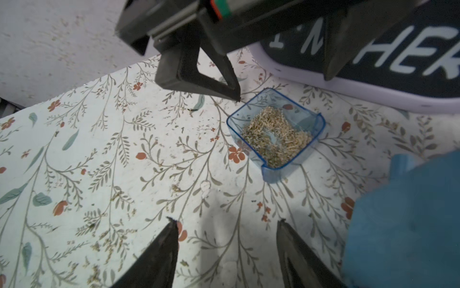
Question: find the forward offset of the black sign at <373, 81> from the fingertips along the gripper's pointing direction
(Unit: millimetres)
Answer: 69 millimetres

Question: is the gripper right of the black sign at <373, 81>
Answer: no

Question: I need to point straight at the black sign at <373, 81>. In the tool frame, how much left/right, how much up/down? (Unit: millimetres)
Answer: right: 112 millimetres / up: 71 millimetres

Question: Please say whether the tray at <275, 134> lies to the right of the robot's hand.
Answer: yes

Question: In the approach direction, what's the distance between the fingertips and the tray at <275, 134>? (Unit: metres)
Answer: 0.070 metres

